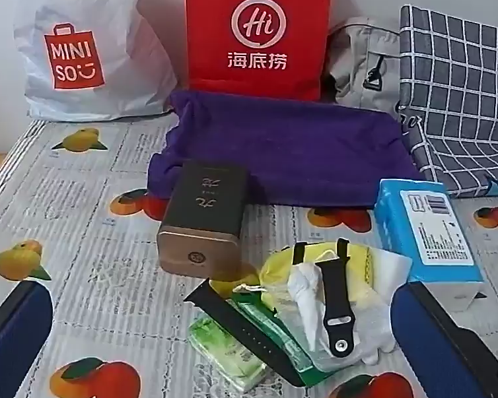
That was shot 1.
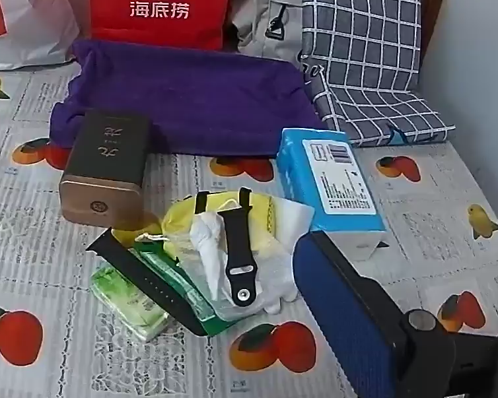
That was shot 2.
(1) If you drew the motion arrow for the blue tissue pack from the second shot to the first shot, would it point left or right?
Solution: right
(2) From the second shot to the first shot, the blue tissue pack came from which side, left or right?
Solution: left
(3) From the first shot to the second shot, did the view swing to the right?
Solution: yes
